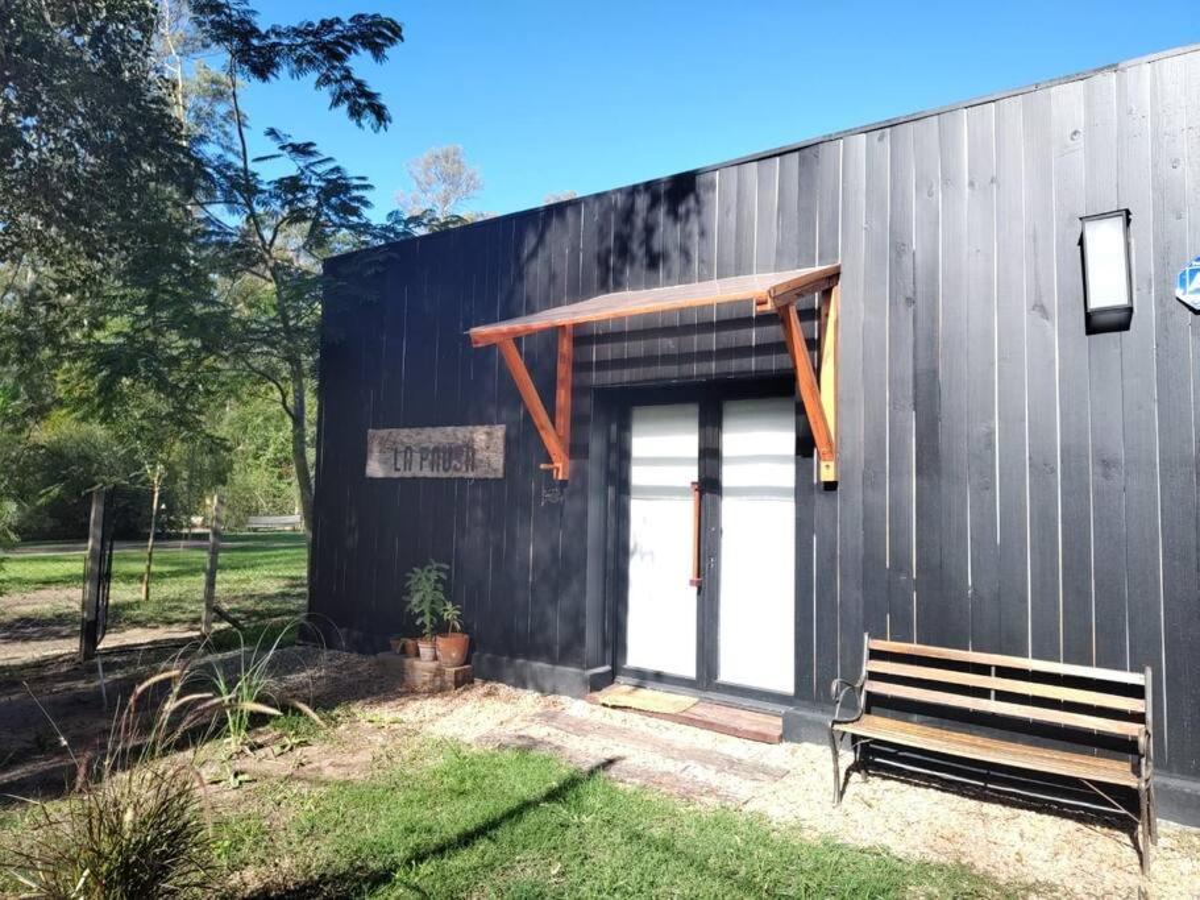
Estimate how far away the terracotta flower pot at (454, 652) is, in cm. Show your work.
Edges: (452, 632), (452, 667)
True size ≈ 27.6 cm
Apparent size = 667 − 632 = 35 px
Focal length ≈ 760 px
Depth = focal length × true size / apparent size = 760 × 27.6 / 35 = 599.3 cm
